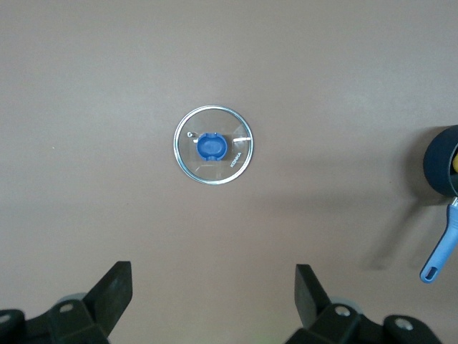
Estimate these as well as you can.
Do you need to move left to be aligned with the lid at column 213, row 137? Yes
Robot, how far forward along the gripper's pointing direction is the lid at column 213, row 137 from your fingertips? About 406 millimeters, forward only.
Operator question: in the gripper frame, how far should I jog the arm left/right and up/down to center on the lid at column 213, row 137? Shift 26 millimeters to the left and 102 millimeters up.
